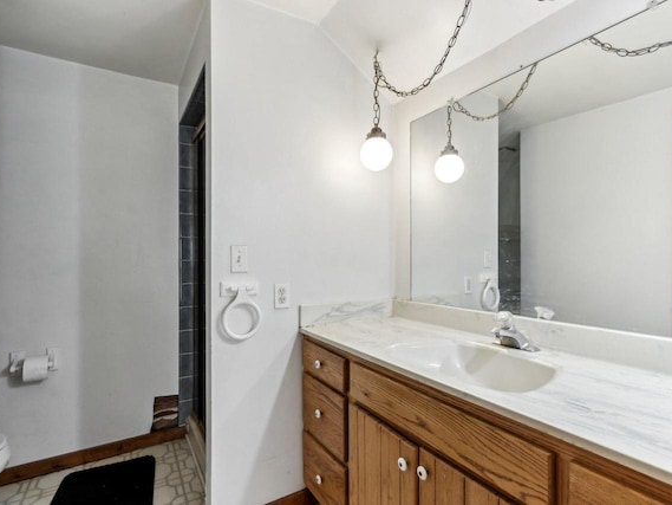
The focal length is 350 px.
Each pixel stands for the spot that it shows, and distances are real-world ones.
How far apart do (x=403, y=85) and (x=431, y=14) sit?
0.39m

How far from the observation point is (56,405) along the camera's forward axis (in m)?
2.08

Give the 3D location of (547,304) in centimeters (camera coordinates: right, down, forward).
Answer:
(81, 20, 133)

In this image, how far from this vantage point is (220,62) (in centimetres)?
151

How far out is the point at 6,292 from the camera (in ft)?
6.49

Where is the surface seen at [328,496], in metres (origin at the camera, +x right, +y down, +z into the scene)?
(-0.03, 1.01, 1.46)

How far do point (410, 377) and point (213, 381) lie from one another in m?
0.88

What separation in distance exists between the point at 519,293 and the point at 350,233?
83 centimetres

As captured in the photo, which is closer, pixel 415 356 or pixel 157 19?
pixel 415 356

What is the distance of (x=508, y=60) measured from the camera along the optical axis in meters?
1.43

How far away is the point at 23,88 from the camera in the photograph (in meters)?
2.02

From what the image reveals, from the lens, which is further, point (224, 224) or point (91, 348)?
point (91, 348)

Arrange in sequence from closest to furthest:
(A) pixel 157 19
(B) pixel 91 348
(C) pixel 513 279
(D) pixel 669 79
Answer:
(D) pixel 669 79 < (C) pixel 513 279 < (A) pixel 157 19 < (B) pixel 91 348

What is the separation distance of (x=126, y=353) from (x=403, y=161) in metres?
2.09

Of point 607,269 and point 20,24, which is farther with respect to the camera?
point 20,24

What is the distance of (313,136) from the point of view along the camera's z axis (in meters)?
1.72

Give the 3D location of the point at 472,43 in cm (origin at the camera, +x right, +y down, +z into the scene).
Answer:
(59, -89, 149)

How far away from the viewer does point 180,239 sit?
244 centimetres

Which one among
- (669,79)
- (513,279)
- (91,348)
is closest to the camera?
(669,79)

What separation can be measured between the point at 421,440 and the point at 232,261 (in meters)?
1.00

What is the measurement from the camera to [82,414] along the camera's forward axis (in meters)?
2.14

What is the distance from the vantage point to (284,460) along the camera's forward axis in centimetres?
165

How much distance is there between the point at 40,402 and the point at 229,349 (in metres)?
1.42
